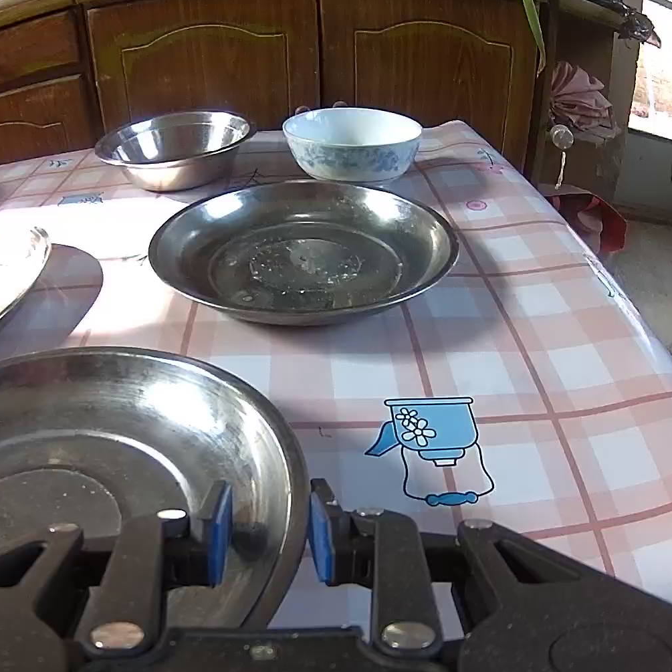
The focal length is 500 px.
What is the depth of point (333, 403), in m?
0.254
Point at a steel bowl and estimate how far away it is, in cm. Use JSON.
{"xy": [295, 251], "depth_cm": 37.2}
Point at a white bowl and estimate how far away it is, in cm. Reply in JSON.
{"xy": [321, 151], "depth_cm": 39.0}
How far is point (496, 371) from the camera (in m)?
0.262
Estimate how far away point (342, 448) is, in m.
0.233
